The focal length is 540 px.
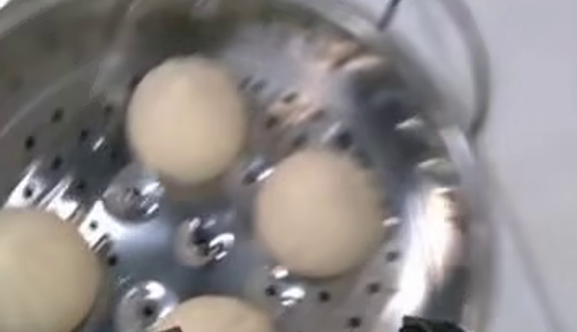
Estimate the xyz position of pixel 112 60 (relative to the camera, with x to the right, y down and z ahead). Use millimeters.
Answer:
(-113, -67, 346)

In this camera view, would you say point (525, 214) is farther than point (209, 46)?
Yes

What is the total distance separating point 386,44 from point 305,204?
0.110 meters

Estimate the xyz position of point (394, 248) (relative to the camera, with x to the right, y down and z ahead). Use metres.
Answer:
(0.064, 0.050, 0.321)

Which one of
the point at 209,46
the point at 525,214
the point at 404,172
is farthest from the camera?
the point at 525,214

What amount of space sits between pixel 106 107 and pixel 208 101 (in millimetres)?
86

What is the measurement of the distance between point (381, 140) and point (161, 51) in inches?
6.08

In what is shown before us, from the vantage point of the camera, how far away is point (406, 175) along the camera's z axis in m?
0.327

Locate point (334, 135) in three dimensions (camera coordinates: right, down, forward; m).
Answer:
(0.029, -0.019, 0.348)

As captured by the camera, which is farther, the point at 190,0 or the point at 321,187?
the point at 190,0

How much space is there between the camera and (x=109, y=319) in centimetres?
29.4

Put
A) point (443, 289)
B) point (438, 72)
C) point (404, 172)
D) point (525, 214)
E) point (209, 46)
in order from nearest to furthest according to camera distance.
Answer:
point (443, 289) < point (404, 172) < point (209, 46) < point (525, 214) < point (438, 72)

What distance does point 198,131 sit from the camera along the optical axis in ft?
0.999

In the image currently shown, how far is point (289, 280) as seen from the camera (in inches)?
12.54

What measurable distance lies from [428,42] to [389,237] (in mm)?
371

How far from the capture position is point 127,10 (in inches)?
13.27

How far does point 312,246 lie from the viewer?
29.4 cm

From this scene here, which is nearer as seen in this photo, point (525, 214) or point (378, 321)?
point (378, 321)

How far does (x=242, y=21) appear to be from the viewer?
353 mm

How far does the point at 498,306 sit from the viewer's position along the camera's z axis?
0.498 metres

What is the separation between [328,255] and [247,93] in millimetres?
130

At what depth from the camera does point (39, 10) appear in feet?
1.009

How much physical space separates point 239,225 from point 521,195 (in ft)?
1.154
